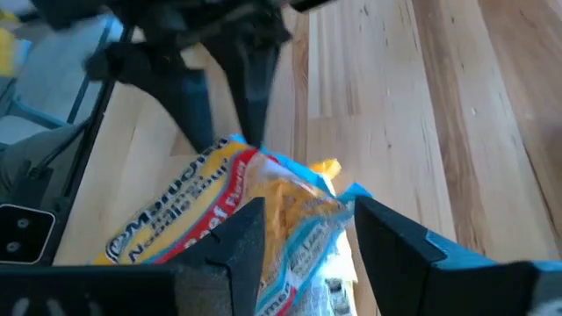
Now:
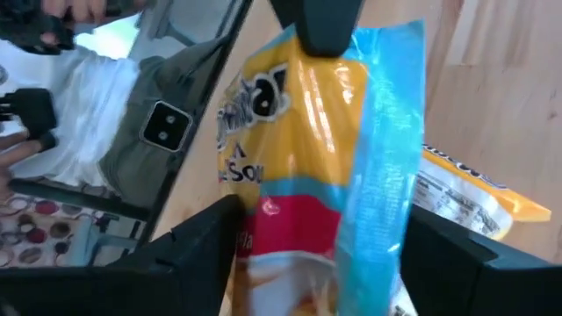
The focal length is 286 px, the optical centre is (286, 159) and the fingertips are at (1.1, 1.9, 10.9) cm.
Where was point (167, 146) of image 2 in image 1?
[21, 259]
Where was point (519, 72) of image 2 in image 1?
[360, 118]
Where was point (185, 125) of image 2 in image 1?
[48, 227]
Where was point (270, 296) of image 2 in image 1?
out of view
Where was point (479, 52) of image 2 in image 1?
[330, 107]
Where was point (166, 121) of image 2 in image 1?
[17, 227]
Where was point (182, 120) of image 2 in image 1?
[42, 221]
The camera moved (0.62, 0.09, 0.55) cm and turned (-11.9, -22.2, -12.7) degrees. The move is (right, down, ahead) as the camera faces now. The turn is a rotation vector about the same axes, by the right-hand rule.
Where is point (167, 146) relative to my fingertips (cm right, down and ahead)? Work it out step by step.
Match in image 1: (21, 259)
Lens distortion: small, but the parallax is too slight for a reliable depth
Depth by eye ≈ 29.4 cm
Right of the camera = (x - centre x) · depth / focal length = (167 - 286) · 29.4 / 286 = -12.2 cm
Down from the camera = (y - centre y) · depth / focal length = (146 - 159) · 29.4 / 286 = -1.3 cm
From the fingertips = (right, down, depth) - fingertips = (-12.2, -1.3, 29.4) - (1.1, 1.9, 10.9) = (-13.3, -3.2, 18.5) cm
Between the fingers? no
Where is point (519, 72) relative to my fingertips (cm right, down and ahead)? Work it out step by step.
Match in image 1: (360, 118)
Lens distortion: small
Corrected for the turn = (360, 118) rotated by (11.9, 22.2, 12.7) degrees = (525, 75)
Disparity in x = 525 - 519 = 6 px, too small to triangulate
Depth by eye ≈ 15.5 cm
Right of the camera ≈ 12.8 cm
Down from the camera ≈ -4.8 cm
From the fingertips = (right, down, depth) - fingertips = (12.8, -4.8, 15.5) - (1.1, 1.9, 10.9) = (11.7, -6.7, 4.6) cm
Between the fingers? no
